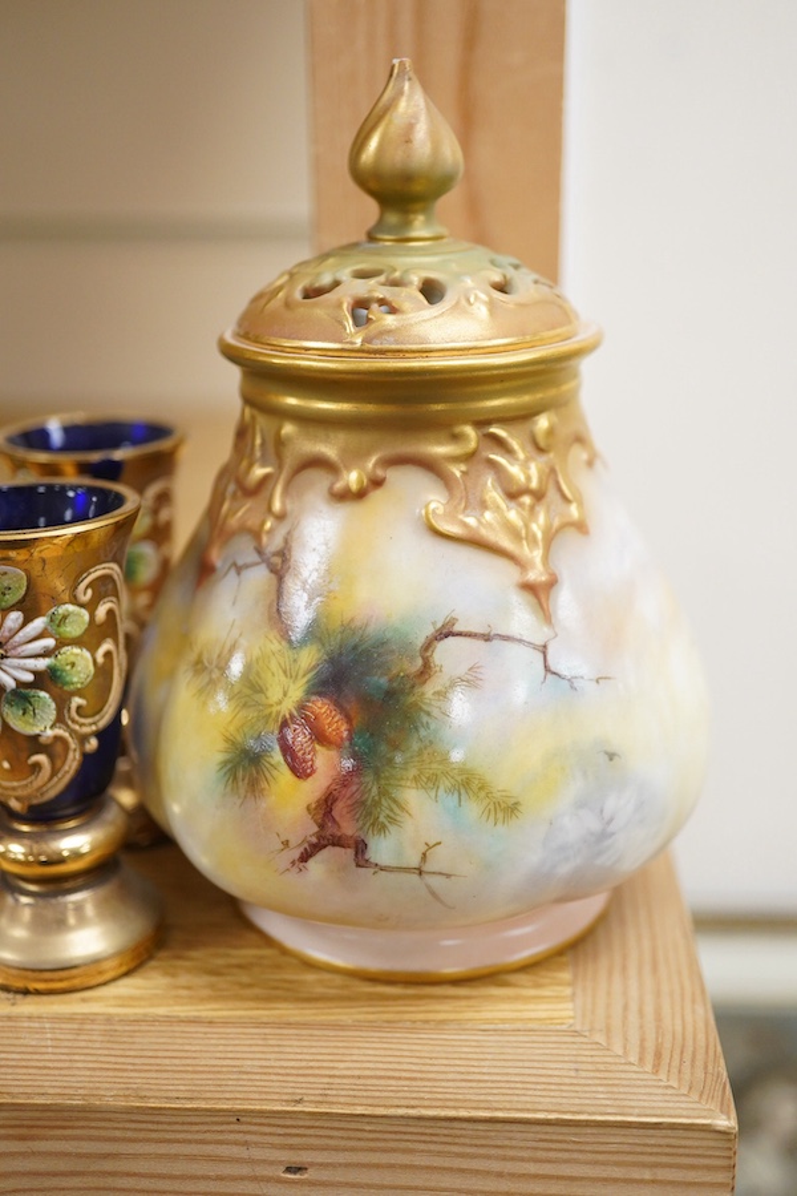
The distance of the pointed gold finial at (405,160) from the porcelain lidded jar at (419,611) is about 101 mm.
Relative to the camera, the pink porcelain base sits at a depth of 439 mm.
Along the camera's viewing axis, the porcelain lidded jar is 407 mm out.
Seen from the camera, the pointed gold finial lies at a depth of 418 mm.
